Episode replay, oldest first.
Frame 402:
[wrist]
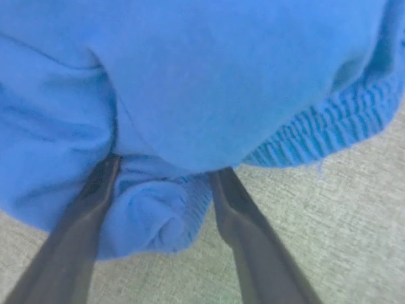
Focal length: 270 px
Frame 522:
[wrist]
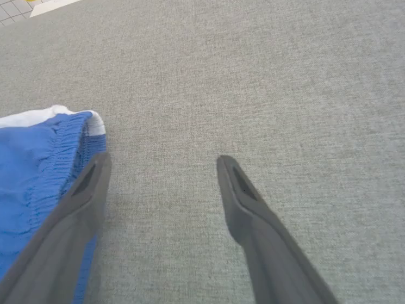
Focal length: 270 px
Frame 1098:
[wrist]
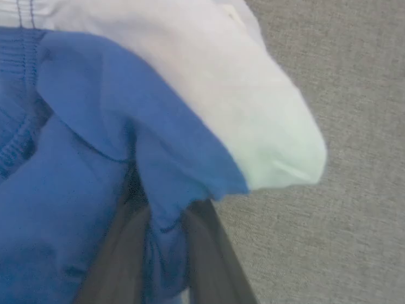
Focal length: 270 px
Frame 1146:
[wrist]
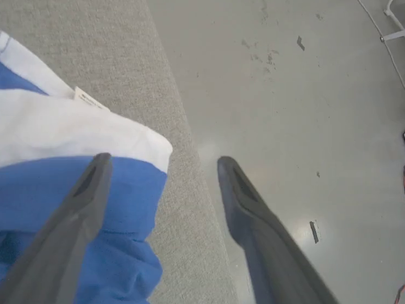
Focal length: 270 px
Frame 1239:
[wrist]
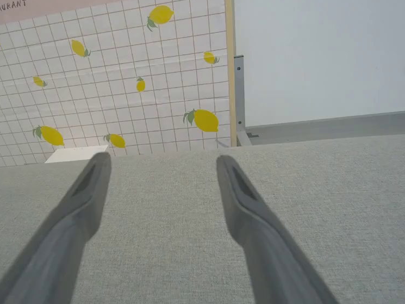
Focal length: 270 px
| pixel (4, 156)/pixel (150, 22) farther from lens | pixel (4, 156) |
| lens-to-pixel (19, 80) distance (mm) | 835 |
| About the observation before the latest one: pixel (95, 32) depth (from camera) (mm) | 184 |
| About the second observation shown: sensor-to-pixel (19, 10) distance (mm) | 781 |
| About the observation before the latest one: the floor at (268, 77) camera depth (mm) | 1002 |
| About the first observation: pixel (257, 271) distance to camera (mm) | 71 |
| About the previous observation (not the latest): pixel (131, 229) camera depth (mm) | 171 |
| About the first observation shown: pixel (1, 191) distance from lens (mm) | 69 |
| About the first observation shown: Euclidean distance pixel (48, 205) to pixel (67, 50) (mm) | 48 |
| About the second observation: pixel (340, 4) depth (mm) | 206 |
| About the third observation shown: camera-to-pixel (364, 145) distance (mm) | 154 |
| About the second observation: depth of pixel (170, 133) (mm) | 179 |
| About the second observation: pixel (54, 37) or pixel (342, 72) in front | pixel (342, 72) |
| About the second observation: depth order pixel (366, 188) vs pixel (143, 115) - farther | pixel (143, 115) |
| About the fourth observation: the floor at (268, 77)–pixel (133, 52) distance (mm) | 862 |
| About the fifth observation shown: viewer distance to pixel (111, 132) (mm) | 947 |
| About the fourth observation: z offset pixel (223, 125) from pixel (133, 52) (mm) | 621 |
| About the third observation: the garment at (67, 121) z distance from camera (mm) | 83 |
